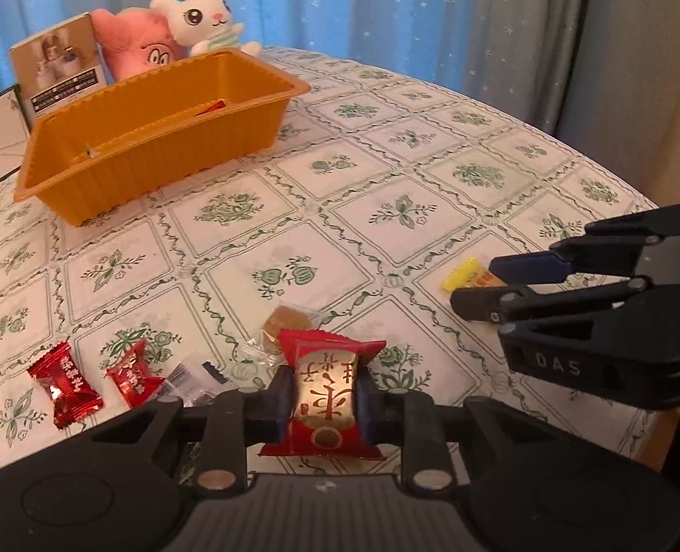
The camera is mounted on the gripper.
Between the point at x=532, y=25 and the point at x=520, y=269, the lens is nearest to the point at x=520, y=269.
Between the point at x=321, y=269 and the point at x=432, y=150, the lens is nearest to the point at x=321, y=269.
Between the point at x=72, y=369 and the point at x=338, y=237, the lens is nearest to the point at x=72, y=369.
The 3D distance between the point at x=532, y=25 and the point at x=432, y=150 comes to 37.7 inches.
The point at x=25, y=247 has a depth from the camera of 10.0 inches.
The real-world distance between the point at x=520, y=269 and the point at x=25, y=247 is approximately 15.9 inches.
